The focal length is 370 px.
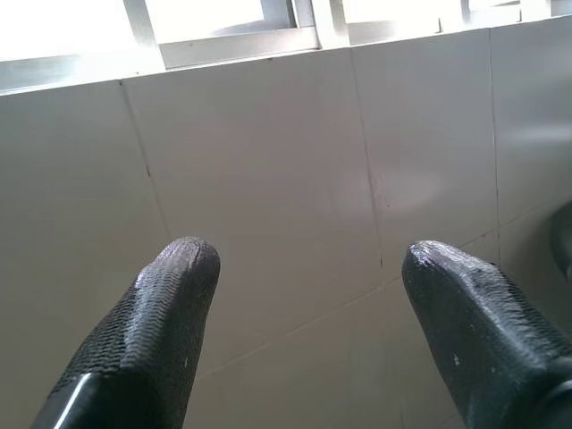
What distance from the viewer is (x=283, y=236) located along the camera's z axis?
0.33 meters

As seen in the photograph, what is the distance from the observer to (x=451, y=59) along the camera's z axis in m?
0.39

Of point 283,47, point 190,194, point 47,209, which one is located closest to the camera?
point 47,209

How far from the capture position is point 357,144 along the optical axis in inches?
13.71

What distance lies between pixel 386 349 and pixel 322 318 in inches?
4.24

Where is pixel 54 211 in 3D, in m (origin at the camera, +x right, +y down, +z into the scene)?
(-0.157, -0.002, 0.244)

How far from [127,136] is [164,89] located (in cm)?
4.2

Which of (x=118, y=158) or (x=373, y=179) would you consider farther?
(x=373, y=179)

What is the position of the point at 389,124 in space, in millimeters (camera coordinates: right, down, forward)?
(99, -88, 361)

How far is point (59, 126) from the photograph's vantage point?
0.23 meters

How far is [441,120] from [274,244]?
23.1cm

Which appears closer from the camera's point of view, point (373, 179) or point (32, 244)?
point (32, 244)

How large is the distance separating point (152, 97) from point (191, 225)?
0.10m

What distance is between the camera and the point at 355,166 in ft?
1.15

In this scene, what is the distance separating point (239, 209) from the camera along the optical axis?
304 millimetres

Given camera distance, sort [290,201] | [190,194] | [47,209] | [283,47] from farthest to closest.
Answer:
1. [283,47]
2. [290,201]
3. [190,194]
4. [47,209]

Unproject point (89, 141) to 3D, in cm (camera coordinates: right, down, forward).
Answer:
(-13.4, -4.9, 24.4)

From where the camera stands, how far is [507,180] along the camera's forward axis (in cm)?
46.7

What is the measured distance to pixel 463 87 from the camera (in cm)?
40.1

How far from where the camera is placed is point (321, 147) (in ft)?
1.08

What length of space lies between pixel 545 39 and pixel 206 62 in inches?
16.47

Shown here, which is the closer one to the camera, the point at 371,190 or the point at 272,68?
the point at 272,68

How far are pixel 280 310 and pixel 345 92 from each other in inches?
8.28
